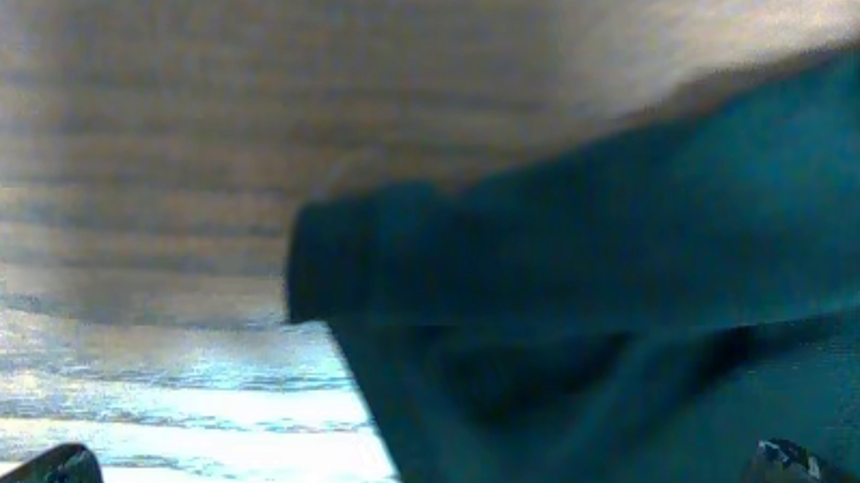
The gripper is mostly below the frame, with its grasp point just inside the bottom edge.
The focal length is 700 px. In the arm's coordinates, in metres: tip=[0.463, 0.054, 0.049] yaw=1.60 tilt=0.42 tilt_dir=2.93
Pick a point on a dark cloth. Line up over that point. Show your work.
Dark cloth: at (800, 270)
Spot straight below the gripper: (391, 371)
Gap right in the image ≈ 0.096 m
Gap up in the image ≈ 0.022 m
Image right, in the arm's axes = (cos(yaw), sin(yaw)) = (cos(1.60), sin(1.60)) = (-0.029, 1.000)
Image up, in the arm's axes = (-sin(yaw), cos(yaw)) = (-1.000, -0.029)
Move = gap right × image right + gap up × image up = 0.096 × (-0.029, 1.000) + 0.022 × (-1.000, -0.029) = (-0.025, 0.095) m
Goal = tip + move = (0.463, 0.054) + (-0.025, 0.095) = (0.438, 0.149) m
Distance to move = √((-0.025)² + 0.095²) = 0.098 m
Lined up already (within 0.02 m)? 0.098 ≥ 0.02, so no
